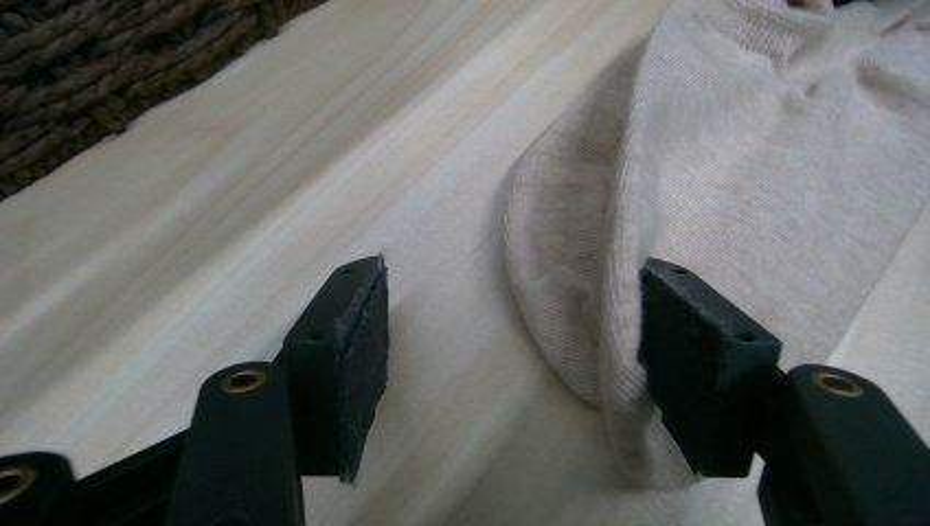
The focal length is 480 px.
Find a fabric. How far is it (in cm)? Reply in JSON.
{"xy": [733, 158], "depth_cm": 11.8}
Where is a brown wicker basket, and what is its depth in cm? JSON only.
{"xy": [101, 58], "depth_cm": 11.3}
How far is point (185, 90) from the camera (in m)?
0.14
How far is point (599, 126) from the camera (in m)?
0.13
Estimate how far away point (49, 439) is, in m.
0.10
